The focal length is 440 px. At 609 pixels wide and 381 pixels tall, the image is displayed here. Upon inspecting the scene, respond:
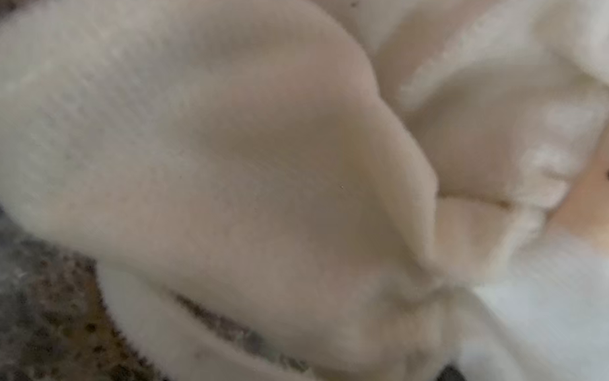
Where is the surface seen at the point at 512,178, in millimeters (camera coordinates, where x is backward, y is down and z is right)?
(-91, -3, 43)

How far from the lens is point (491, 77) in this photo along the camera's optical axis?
3.61 inches

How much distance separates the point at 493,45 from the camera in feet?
0.290

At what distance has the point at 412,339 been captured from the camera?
0.094 metres

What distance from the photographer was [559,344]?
3.74 inches

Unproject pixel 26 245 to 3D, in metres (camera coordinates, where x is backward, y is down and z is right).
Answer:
(-0.091, 0.010, -0.055)

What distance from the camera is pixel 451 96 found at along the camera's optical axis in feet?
0.310

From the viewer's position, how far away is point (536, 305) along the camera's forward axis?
0.095 m

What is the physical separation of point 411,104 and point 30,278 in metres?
0.085

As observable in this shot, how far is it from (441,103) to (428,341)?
0.047 metres

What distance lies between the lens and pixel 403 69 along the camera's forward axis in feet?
0.302

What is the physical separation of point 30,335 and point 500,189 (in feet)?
0.328

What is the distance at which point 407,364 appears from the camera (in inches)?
3.71
